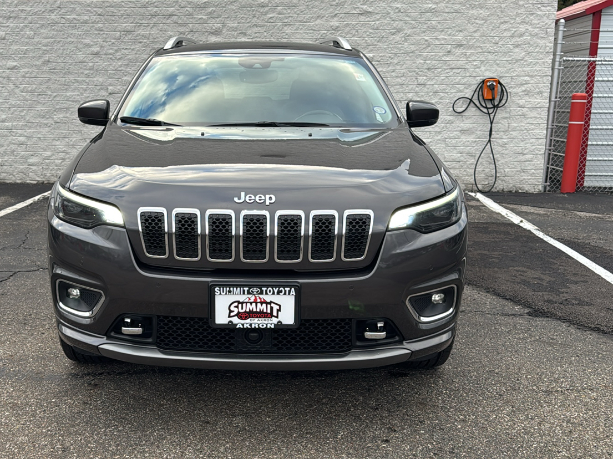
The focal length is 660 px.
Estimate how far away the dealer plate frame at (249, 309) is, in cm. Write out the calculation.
Opposite edges: (210, 306), (298, 307)
Physical size ≈ 33.7 cm
Size in pixels = √((298 − 210)² + (307 − 306)²) = 88 px
Distance = focal length × physical size / size in pixels = 660 × 33.7 / 88 = 252.8 cm
